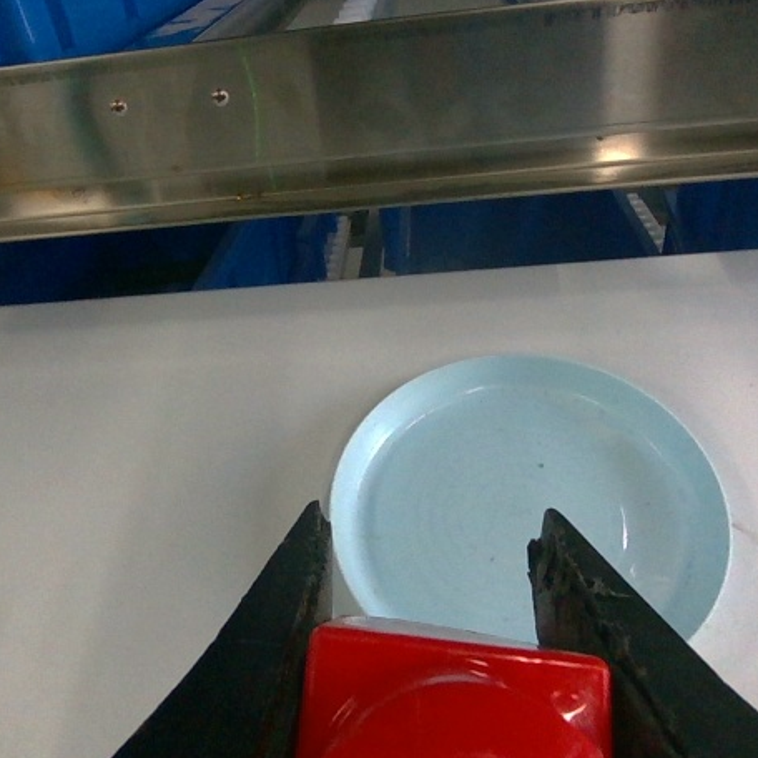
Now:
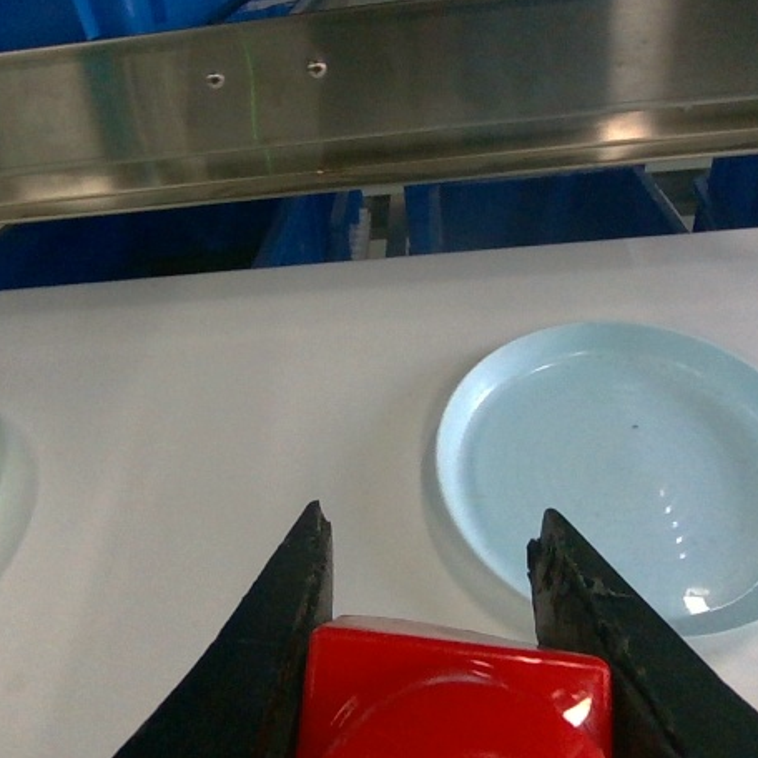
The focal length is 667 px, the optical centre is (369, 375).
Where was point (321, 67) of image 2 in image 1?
[224, 96]
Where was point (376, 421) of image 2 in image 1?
[284, 455]
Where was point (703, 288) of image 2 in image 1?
[628, 319]
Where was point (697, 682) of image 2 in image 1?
on the gripper
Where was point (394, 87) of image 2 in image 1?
[301, 116]
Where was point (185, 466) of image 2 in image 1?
[88, 498]
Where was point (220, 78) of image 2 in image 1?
[123, 107]
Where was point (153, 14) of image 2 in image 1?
[59, 40]
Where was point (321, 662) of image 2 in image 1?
on the gripper
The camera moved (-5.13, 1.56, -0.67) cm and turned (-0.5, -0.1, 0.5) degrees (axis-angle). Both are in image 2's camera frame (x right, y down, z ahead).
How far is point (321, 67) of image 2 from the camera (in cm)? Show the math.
Match in image 1: (224, 96)
Lens distortion: small
With the camera's turn undone = (224, 96) rotated by (0.5, 0.1, -0.5) degrees = (222, 91)
Shift in x = 222 − 321 = -99 px
Pixels from centre = 222 − 369 = -147 px
Depth = (focal length × move right − pixels from centre × move ahead) / shift = (667 × (-5.13) − (-147) × (-0.67)) / (-99) = (-3421.71 − 98.49) / (-99) = -3520.2 / (-99) = 35.6 cm
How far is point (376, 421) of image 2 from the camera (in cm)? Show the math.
Match in image 1: (284, 455)
Lens distortion: small
With the camera's turn undone = (284, 455) rotated by (0.5, 0.1, -0.5) degrees = (286, 450)
Shift in x = 286 − 376 = -90 px
Pixels from centre = 286 − 369 = -83 px
Depth = (focal length × move right − pixels from centre × move ahead) / shift = (667 × (-5.13) − (-83) × (-0.67)) / (-90) = (-3421.71 − 55.61) / (-90) = -3477.32 / (-90) = 38.6 cm
